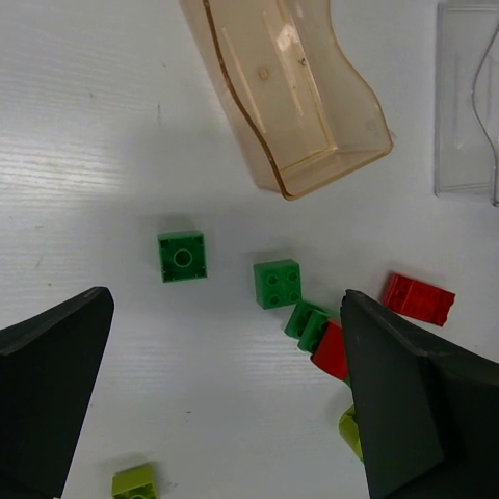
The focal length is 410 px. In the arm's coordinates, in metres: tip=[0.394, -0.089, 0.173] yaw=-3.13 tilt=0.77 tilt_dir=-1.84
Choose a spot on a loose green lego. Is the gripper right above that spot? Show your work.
Loose green lego: at (182, 257)
Where the gripper would land: (176, 248)
Error right in the picture: about 0.004 m
Error up in the picture: about -0.006 m
Picture right, in the arm's axes = (cos(yaw), sin(yaw)) = (cos(-3.13), sin(-3.13)) = (-1.000, -0.012)
Picture up, in the arm's axes = (-sin(yaw), cos(yaw)) = (0.012, -1.000)
Move = error right * picture right + error up * picture up = 0.004 * (-1.000, -0.012) + (-0.006) * (0.012, -1.000) = (-0.004, 0.006) m
New position = tip + move = (0.394, -0.089) + (-0.004, 0.006) = (0.390, -0.083) m
Distance to move = sqrt((-0.004)^2 + 0.006^2) = 0.007 m
Lined up (within 0.02 m)? 0.007 < 0.02, so yes
